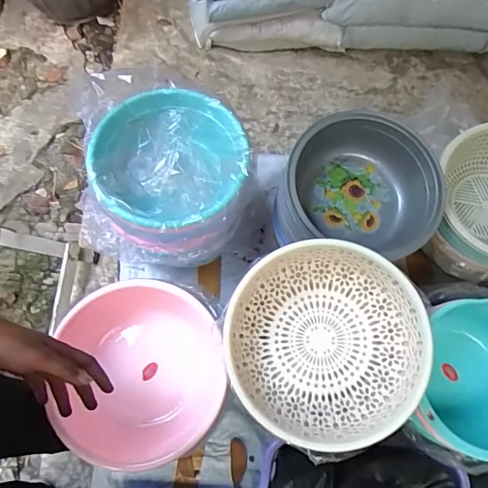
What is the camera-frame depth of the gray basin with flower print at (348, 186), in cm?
70.2
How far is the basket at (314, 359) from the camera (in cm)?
57.3
